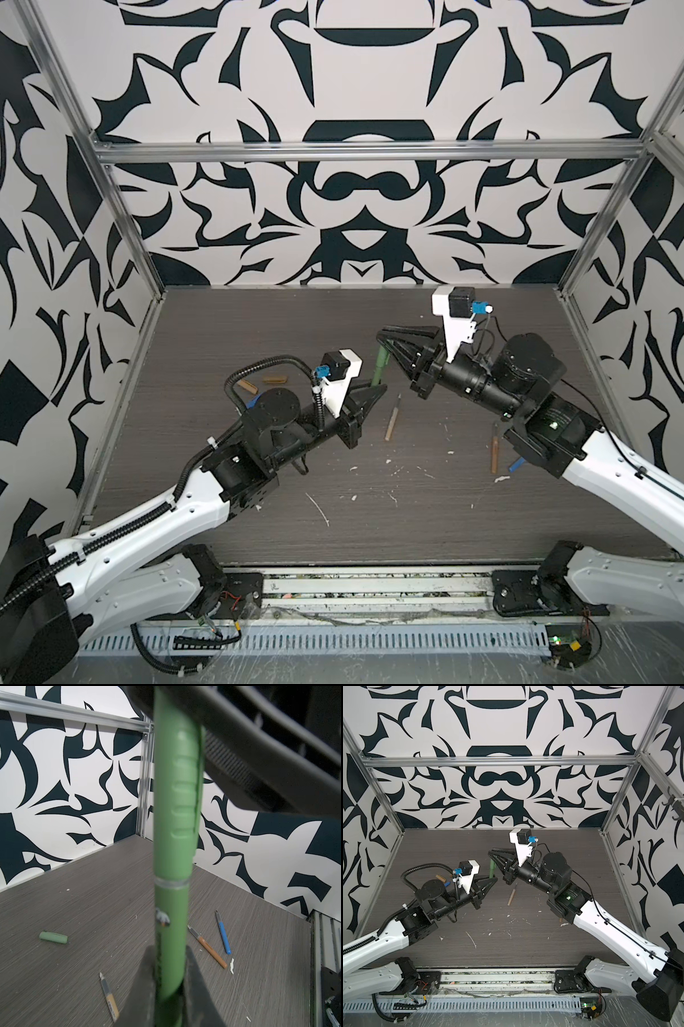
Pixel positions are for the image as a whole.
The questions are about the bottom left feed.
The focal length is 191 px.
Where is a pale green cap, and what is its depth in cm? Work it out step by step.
Position in the image: (53, 936)
Endpoints: (39, 934), (67, 940)
Apparent span = sqrt((67 - 39)^2 + (940 - 934)^2) = 29 px
Actual span ≈ 6.1 cm
Distance from the camera = focal length * actual span / apparent span = 191 * 6.1 / 29 = 40.2 cm
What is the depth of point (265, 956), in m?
0.451
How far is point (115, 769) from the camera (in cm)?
70.8
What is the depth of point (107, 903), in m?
0.516
